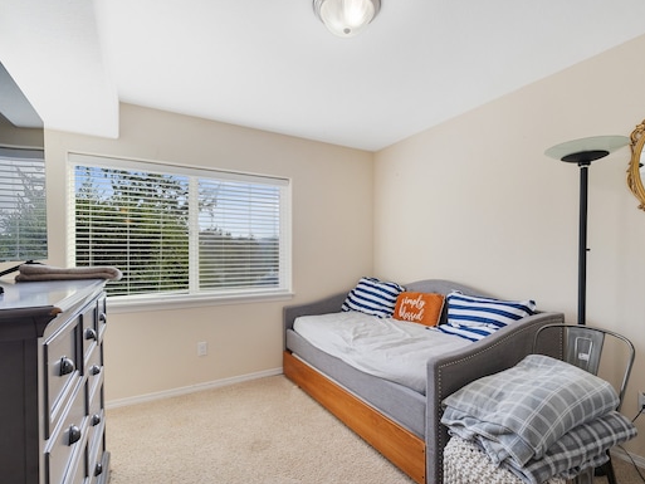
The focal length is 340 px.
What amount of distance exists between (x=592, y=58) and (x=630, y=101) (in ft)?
1.22

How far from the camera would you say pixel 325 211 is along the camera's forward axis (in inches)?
145

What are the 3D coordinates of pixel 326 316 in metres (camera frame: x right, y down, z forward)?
(0.05, 0.73, 3.32)

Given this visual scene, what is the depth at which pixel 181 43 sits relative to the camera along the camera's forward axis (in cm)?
204

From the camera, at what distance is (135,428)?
7.94 feet

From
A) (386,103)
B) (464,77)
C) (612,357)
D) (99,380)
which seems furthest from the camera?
(386,103)

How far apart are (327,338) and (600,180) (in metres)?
2.15

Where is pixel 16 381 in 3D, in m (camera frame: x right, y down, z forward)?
(-0.61, 0.28, 0.72)

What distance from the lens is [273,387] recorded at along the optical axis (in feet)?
10.0

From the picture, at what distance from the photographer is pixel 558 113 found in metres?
2.23

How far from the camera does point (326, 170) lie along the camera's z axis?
3699 mm

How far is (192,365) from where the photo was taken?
3025mm

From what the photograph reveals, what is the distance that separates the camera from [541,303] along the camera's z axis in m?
2.31

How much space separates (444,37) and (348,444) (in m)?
2.49

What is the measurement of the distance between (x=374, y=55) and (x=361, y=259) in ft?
7.41

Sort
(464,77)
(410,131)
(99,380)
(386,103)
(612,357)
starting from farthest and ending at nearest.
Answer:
(410,131), (386,103), (464,77), (612,357), (99,380)

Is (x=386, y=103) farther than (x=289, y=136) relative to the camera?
No

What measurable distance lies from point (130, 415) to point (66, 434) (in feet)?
6.41

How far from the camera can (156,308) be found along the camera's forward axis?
289cm

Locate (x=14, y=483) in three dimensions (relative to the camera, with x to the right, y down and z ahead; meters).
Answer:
(-0.62, 0.49, 0.72)

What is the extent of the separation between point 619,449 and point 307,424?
6.36ft

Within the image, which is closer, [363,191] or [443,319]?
[443,319]
